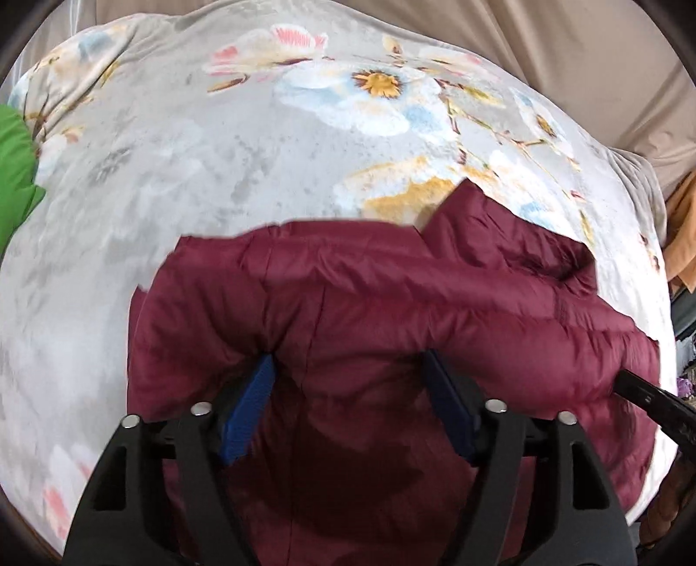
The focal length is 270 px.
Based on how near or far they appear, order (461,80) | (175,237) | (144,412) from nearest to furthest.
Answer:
(144,412) → (175,237) → (461,80)

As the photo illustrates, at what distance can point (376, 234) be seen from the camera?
0.16 meters

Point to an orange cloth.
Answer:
(683, 235)

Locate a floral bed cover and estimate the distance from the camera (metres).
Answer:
(173,173), 0.190 metres

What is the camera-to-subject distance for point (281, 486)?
103mm

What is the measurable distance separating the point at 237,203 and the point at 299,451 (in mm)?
173

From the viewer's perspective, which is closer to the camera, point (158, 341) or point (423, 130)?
point (158, 341)

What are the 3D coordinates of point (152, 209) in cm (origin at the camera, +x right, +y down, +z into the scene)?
(-16.0, -6.3, 17.2)

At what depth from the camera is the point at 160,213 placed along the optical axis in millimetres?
172

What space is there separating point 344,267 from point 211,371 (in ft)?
0.28

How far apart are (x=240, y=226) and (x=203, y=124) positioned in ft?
0.53

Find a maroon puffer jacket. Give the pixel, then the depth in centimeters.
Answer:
[370,304], 12.7 centimeters

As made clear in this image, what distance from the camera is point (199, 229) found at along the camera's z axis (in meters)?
0.17

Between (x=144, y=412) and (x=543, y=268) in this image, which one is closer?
(x=144, y=412)

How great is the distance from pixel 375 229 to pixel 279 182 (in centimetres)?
9.5

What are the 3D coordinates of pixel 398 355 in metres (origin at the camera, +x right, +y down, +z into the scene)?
(0.024, 0.032, 0.120)

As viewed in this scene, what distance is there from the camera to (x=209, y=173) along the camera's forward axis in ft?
0.64

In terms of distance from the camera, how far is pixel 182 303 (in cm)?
11.6

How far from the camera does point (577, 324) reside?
0.435ft

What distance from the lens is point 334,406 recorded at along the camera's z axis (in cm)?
12.0
